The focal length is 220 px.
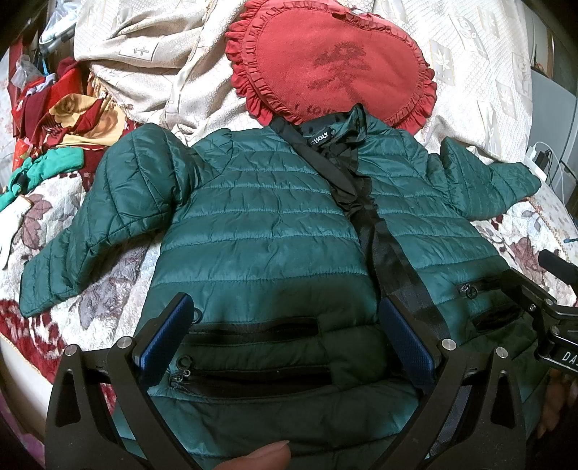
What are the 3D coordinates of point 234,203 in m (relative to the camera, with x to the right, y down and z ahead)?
(-0.060, -0.040, 0.256)

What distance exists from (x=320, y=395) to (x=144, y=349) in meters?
0.108

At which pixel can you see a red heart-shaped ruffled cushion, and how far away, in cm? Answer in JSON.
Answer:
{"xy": [336, 62], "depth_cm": 29.6}

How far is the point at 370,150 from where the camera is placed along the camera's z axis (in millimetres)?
358

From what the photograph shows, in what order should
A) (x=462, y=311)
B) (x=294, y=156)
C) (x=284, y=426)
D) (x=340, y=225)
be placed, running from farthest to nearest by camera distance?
(x=294, y=156), (x=340, y=225), (x=462, y=311), (x=284, y=426)

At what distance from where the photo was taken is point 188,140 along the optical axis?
0.386m

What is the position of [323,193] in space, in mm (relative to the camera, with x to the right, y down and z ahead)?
(50, -58, 294)

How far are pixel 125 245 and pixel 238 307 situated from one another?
169 mm

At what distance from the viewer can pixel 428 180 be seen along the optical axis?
0.335 metres

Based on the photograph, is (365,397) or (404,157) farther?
(404,157)

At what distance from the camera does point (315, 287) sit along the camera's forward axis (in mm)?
180

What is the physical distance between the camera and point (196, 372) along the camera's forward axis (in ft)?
0.416

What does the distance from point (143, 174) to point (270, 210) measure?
0.155 meters

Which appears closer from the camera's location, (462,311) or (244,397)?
(244,397)

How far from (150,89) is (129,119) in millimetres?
94

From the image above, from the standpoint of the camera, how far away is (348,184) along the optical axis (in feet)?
1.006

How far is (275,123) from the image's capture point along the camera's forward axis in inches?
14.73

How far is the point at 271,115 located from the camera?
38.3 centimetres

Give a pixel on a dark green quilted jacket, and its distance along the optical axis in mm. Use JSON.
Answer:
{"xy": [260, 231], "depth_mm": 222}
